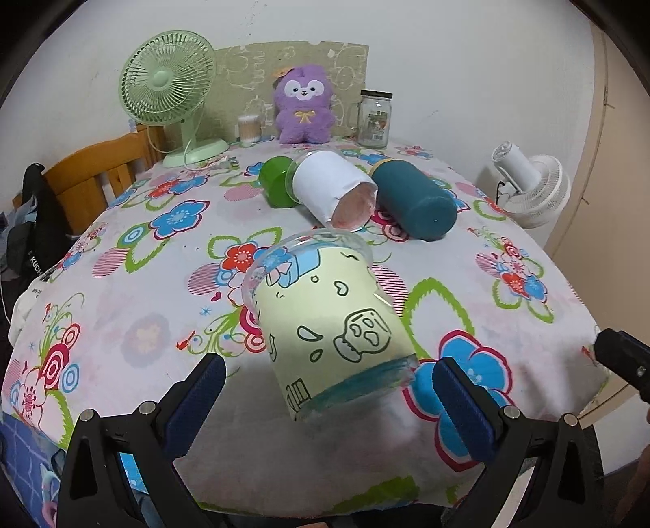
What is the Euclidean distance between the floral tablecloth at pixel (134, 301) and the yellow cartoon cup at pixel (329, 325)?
7.4 inches.
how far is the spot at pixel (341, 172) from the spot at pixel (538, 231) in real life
47.4 inches.
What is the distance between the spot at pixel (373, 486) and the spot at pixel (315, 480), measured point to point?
1.2 inches.
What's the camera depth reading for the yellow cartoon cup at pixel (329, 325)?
3.6 inches.
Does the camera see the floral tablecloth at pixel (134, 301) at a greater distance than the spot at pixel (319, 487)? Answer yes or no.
Yes.
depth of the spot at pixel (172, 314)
6.5 inches.
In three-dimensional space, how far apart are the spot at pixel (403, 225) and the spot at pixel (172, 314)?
8.6 inches.
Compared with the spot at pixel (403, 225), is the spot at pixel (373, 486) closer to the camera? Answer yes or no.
Yes.
